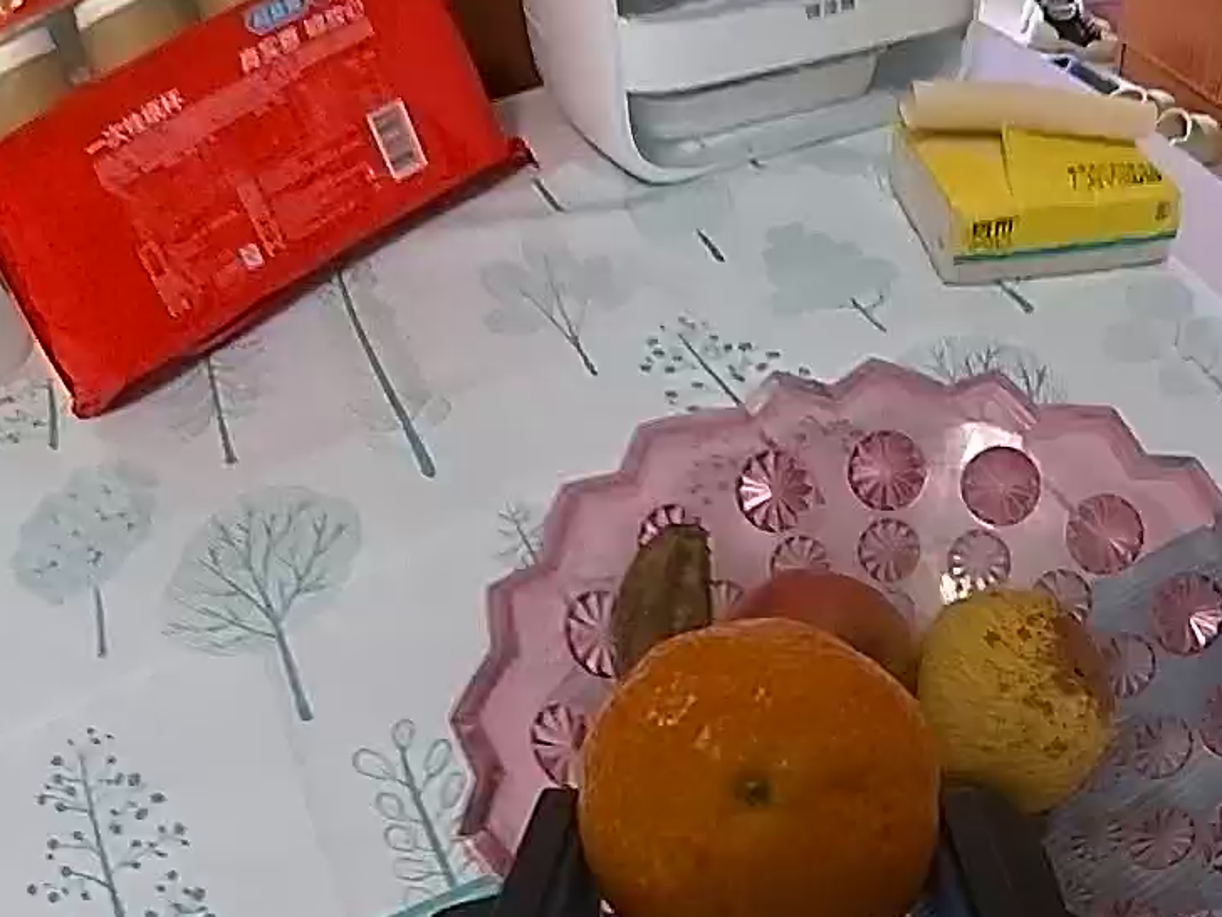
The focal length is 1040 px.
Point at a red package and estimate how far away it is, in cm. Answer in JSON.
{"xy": [245, 153], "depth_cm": 45.5}
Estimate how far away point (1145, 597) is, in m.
0.353
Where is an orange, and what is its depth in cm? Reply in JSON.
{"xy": [759, 805], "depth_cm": 10.1}
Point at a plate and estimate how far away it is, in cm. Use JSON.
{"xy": [1197, 850], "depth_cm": 30.0}
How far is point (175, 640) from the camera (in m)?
0.393
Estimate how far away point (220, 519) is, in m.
0.433
